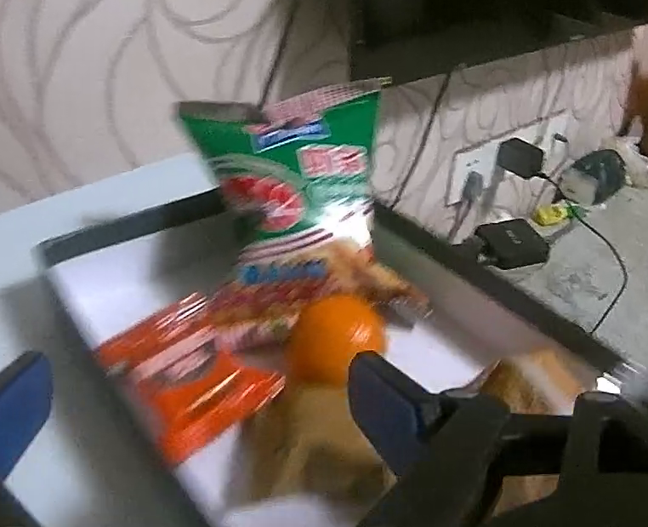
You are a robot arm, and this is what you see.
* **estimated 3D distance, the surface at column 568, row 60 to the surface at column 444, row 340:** 87.6 centimetres
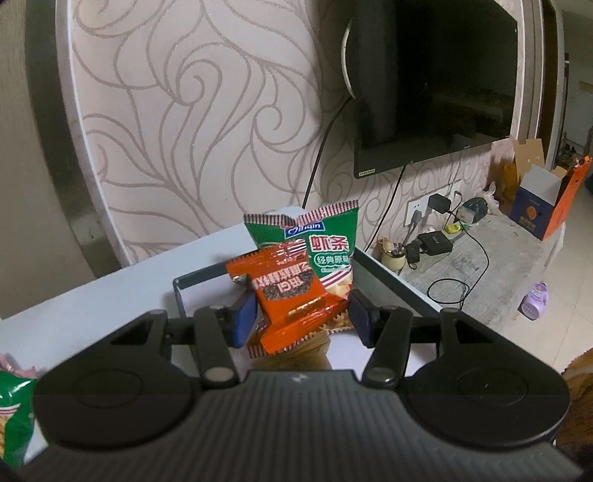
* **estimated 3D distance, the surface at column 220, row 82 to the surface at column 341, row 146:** 28.4 centimetres
